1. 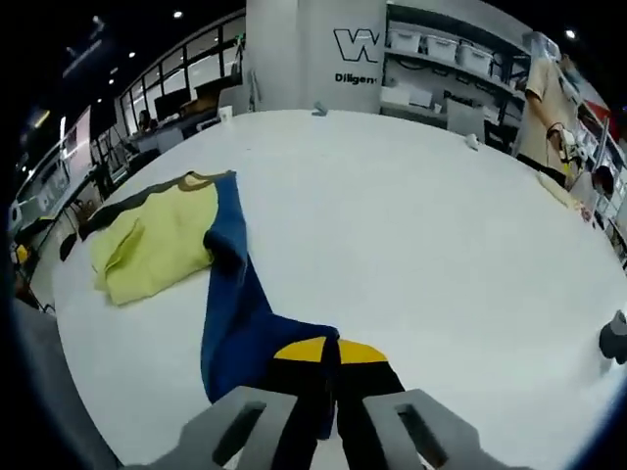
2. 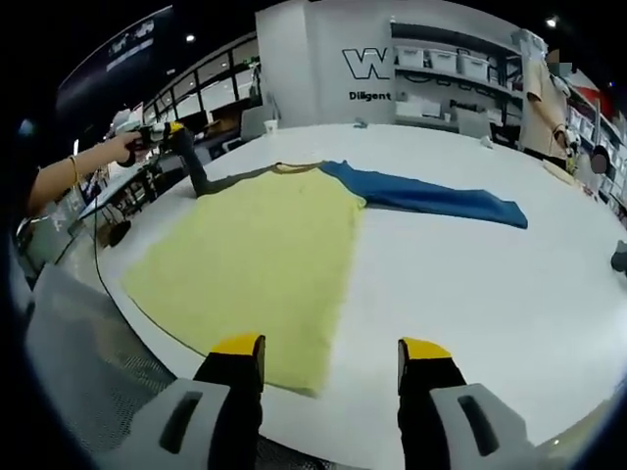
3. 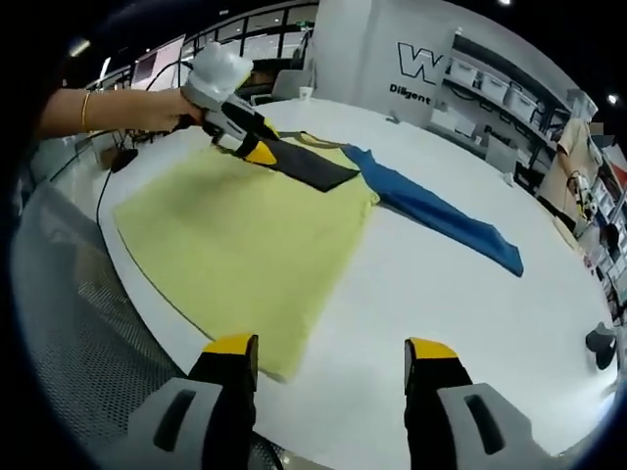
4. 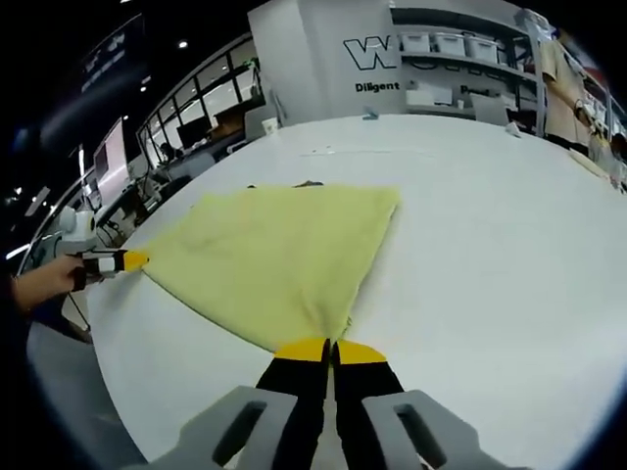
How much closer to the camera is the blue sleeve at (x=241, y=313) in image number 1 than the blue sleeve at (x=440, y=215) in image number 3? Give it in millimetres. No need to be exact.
132 mm
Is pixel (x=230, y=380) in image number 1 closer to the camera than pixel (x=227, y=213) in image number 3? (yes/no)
yes
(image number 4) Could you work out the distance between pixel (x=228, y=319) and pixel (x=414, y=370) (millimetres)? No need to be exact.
142 mm
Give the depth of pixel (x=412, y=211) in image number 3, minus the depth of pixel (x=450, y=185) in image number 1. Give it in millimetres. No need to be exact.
-49 mm
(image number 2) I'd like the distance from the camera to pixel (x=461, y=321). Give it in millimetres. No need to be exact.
146 mm
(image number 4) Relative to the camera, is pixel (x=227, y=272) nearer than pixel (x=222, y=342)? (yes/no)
no
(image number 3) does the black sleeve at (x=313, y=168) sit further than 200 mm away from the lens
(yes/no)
yes
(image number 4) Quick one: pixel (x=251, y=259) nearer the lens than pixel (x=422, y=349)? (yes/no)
no
